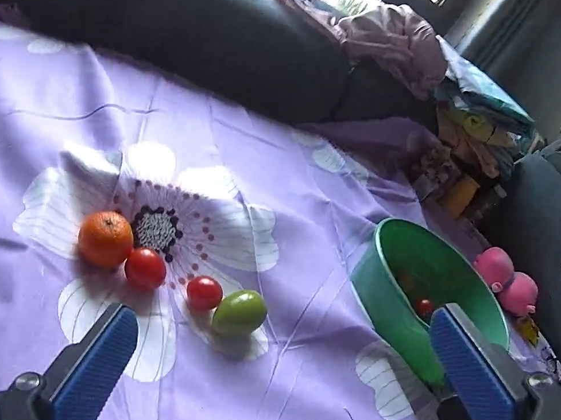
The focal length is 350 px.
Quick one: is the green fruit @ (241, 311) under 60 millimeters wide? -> yes
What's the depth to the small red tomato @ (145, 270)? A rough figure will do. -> 233 millimeters
